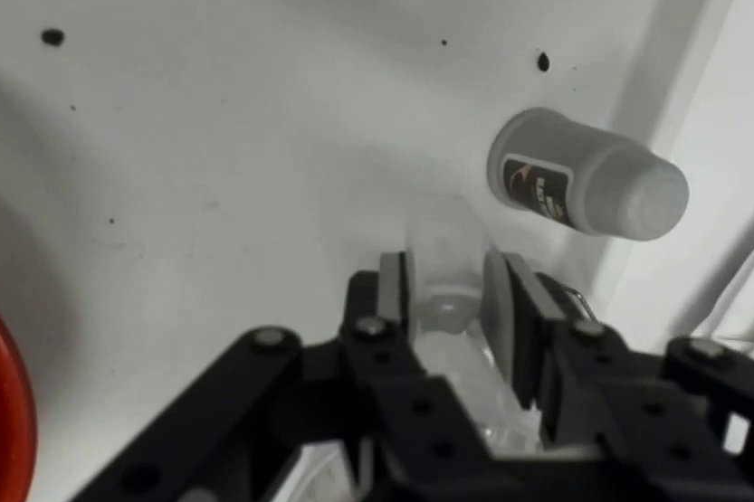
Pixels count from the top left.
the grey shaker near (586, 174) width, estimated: 0.038 m
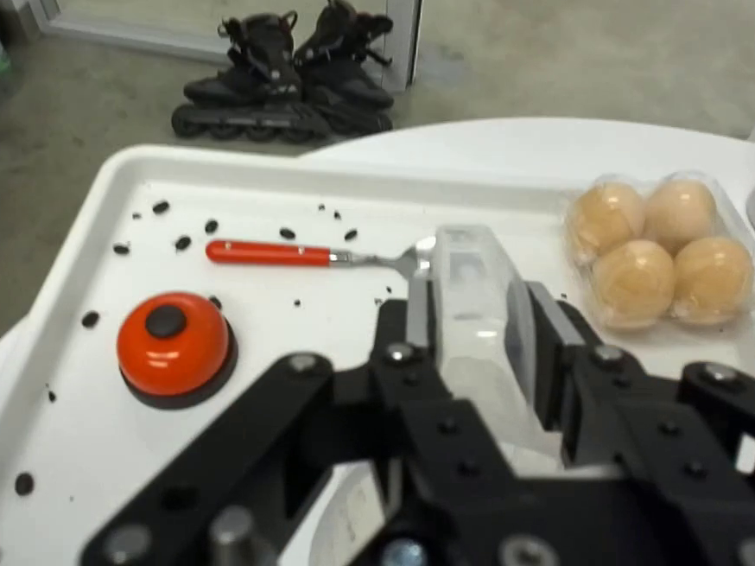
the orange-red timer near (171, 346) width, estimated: 0.062 m
